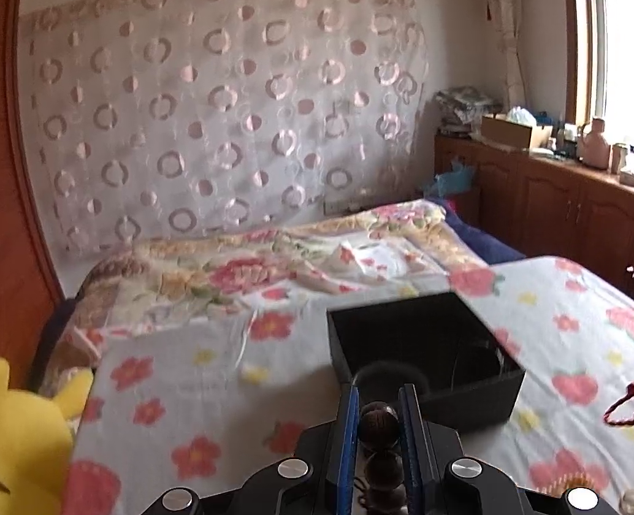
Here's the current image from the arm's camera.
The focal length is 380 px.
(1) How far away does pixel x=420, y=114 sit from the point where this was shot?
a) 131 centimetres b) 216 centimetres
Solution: b)
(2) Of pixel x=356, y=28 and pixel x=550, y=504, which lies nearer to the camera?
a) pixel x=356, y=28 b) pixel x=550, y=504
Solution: b)
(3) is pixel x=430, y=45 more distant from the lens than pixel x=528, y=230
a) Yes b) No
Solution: a)
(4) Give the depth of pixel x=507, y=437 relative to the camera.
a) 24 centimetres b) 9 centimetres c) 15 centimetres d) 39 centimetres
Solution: a)
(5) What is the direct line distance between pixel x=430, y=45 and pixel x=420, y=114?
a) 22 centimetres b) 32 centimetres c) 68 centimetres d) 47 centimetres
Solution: d)
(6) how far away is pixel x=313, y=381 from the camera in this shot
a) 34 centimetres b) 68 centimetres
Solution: a)
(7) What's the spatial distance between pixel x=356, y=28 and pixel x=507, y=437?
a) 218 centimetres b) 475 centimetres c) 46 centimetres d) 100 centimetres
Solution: a)
